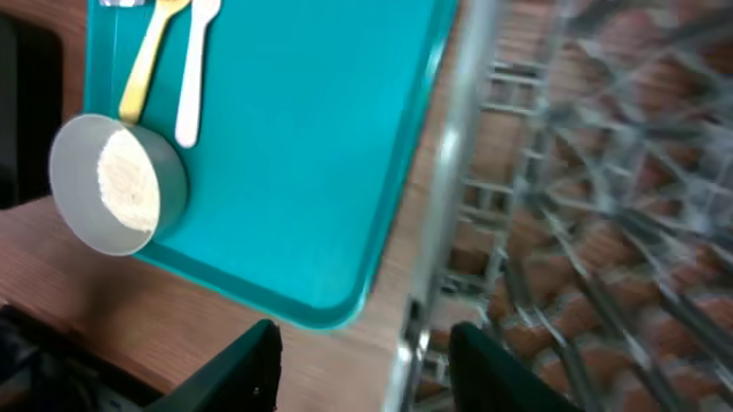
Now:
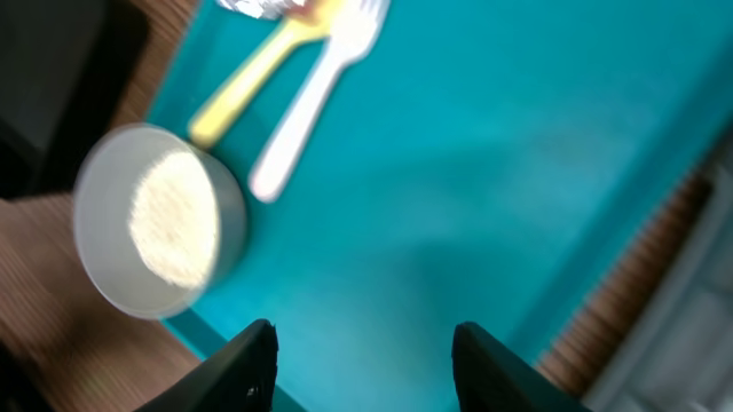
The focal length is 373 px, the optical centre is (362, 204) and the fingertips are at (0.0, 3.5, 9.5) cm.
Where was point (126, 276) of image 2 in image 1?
[110, 234]
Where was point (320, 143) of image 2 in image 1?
[213, 90]
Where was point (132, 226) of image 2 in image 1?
[103, 198]
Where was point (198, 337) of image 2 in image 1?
[178, 263]
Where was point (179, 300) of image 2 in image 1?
[150, 237]
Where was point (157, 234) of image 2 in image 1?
[122, 198]
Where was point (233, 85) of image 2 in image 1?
[136, 65]
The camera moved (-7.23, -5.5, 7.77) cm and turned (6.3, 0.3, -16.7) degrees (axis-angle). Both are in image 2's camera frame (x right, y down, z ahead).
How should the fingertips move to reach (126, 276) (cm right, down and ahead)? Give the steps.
Match in image 1: (110, 234)
Lens distortion: small
With the camera's turn undone = (110, 234) rotated by (-6.3, -0.3, 16.7) degrees = (102, 200)
Parallax in y = 200 - 276 = -76 px
Pixels from centre = 200 - 204 = -4 px
Depth = (focal length × move down - pixels from centre × move ahead) / parallax = (373 × (-5.5) - (-4) × 7.77) / (-76) = (-2051.5 - (-31.08)) / (-76) = -2020.42 / (-76) = 26.6 cm
Right of the camera ≈ -17.1 cm
Down from the camera ≈ 5.2 cm
Offset = (right, down, depth) - fingertips = (-17.1, 5.2, 26.6) - (0.0, 3.5, 9.5) = (-17.1, 1.7, 17.1) cm
Between the fingers? no
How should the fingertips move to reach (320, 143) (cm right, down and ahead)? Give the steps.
Match in image 1: (213, 90)
Lens distortion: small
With the camera's turn undone = (213, 90) rotated by (-6.3, -0.3, 16.7) degrees = (248, 96)
Parallax in x = 248 - 320 = -72 px
Pixels from centre = 248 - 362 = -114 px
Depth = (focal length × move right - pixels from centre × move ahead) / parallax = (373 × (-7.23) - (-114) × 7.77) / (-72) = (-2696.79 - (-885.78)) / (-72) = -1811.01 / (-72) = 25.2 cm
Right of the camera = (x - centre x) × depth / focal length = (320 - 362) × 25.2 / 373 = -2.8 cm
Down from the camera = (y - centre y) × depth / focal length = (143 - 204) × 25.2 / 373 = -4.1 cm
Offset = (right, down, depth) - fingertips = (-2.8, -4.1, 25.2) - (0.0, 3.5, 9.5) = (-2.8, -7.6, 15.7) cm
Between the fingers? no
